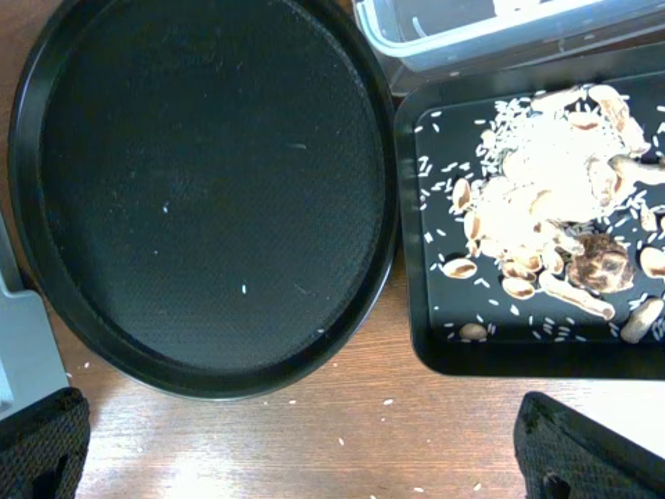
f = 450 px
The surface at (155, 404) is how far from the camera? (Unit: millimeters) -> 422 mm, roughly.
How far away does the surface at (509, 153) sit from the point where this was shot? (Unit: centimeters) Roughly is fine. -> It's 31 cm away.
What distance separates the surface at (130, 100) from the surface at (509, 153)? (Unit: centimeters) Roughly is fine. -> Around 30 cm.
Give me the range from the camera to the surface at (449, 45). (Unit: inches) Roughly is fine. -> 10 in or so.
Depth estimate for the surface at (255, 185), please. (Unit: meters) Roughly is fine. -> I'd say 0.36 m.
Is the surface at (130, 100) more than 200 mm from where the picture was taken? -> yes
